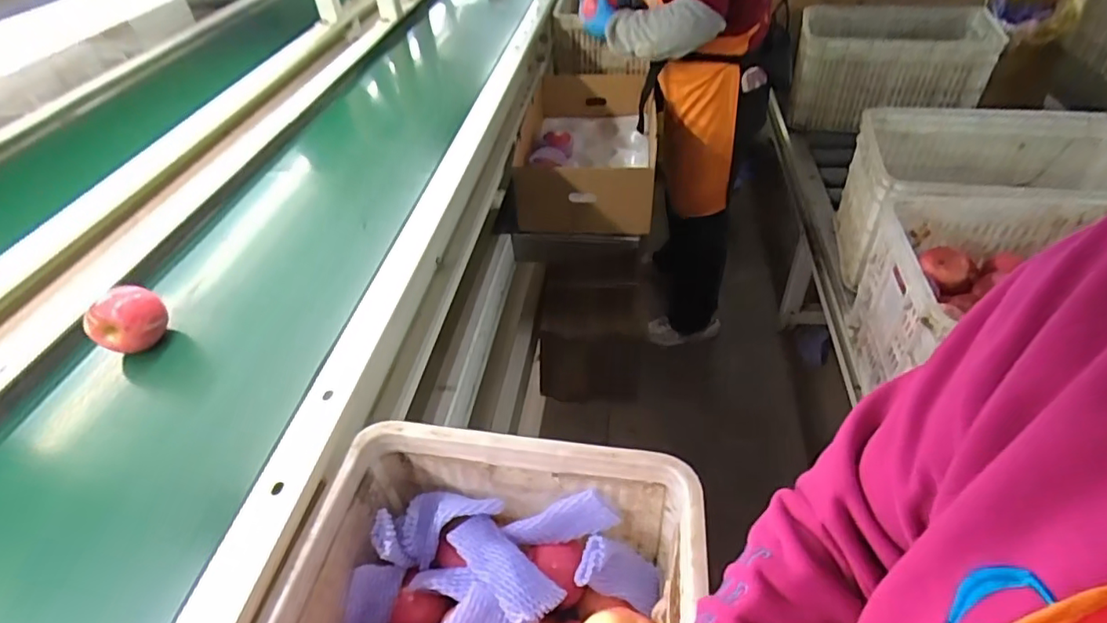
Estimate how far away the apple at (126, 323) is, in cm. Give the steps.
Edges: (83, 318), (169, 318)
True span ≈ 10.7 cm
Span in the image = 169 - 83 = 86 px
Focal length ≈ 570 px
Depth = focal length · true span / span in the image = 570 · 10.7 / 86 = 70.9 cm
